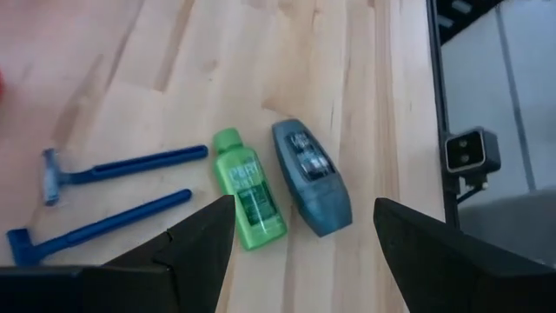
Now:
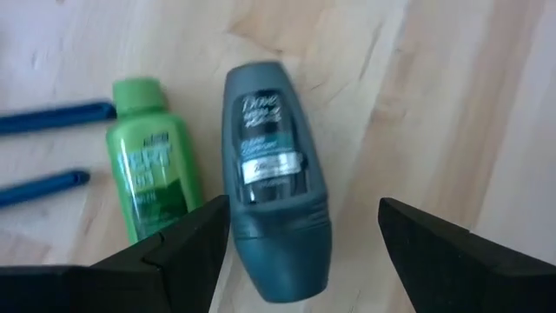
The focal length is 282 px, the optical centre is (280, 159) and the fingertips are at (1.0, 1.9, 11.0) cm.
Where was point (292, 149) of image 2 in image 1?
[322, 156]
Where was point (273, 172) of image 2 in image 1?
[319, 165]
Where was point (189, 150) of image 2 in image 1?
[262, 167]
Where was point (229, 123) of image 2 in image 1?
[285, 148]
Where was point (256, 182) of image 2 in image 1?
[313, 171]
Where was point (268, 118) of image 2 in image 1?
[306, 143]
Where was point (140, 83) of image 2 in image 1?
[231, 131]
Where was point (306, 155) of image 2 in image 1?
[327, 158]
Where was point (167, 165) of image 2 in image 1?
[258, 172]
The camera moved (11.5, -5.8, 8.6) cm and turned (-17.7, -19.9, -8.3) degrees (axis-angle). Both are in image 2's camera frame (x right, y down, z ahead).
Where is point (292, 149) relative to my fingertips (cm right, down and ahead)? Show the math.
Match in image 1: (322, 156)
Lens distortion: small
With the camera's turn undone = (322, 156) rotated by (17.7, 19.9, 8.3) degrees = (445, 74)
Parallax in x = 445 − 292 = 153 px
Pixels from centre = 445 − 280 = 165 px
Depth = (focal length × move right − pixels from centre × move ahead) ÷ parallax = (282 × 11.5 − 165 × 8.6) ÷ 153 = (3243 − 1419) ÷ 153 = 1824 ÷ 153 = 11.9 cm
Right of the camera = (x − centre x) × depth ÷ focal length = (292 − 280) × 11.9 ÷ 282 = 0.5 cm
Down from the camera = (y − centre y) × depth ÷ focal length = (149 − 159) × 11.9 ÷ 282 = -0.4 cm
Offset = (right, down, depth) − fingertips = (0.5, -0.4, 11.9) − (1.0, 1.9, 11.0) = (-0.5, -2.3, 0.9) cm
Between the fingers? no
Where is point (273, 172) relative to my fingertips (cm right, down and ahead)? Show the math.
Match in image 1: (319, 165)
Lens distortion: small
With the camera's turn undone = (319, 165) rotated by (17.7, 19.9, 8.3) degrees = (439, 85)
Parallax in x = 439 − 273 = 166 px
Pixels from centre = 439 − 280 = 159 px
Depth = (focal length × move right − pixels from centre × move ahead) ÷ parallax = (282 × 11.5 − 159 × 8.6) ÷ 166 = (3243 − 1367.4) ÷ 166 = 1875.6 ÷ 166 = 11.3 cm
Right of the camera = (x − centre x) × depth ÷ focal length = (273 − 280) × 11.3 ÷ 282 = -0.3 cm
Down from the camera = (y − centre y) × depth ÷ focal length = (172 − 159) × 11.3 ÷ 282 = 0.5 cm
Offset = (right, down, depth) − fingertips = (-0.3, 0.5, 11.3) − (1.0, 1.9, 11.0) = (-1.3, -1.4, 0.3) cm
Between the fingers? maybe
